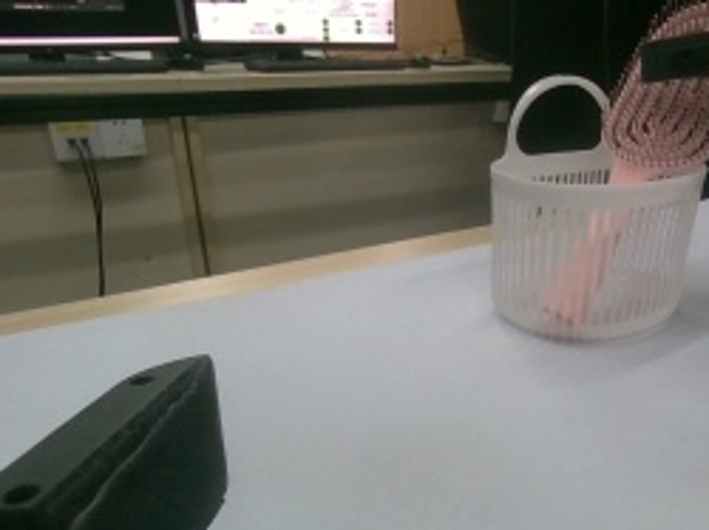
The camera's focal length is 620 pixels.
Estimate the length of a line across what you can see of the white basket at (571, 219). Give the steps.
Real size ≈ 11.6 cm
Edge pixels: (495, 192), (689, 232)
Size in the image = √((689 − 495)² + (232 − 192)²) = 198 px
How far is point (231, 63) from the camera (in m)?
1.62
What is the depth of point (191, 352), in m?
0.34
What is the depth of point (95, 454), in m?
0.07
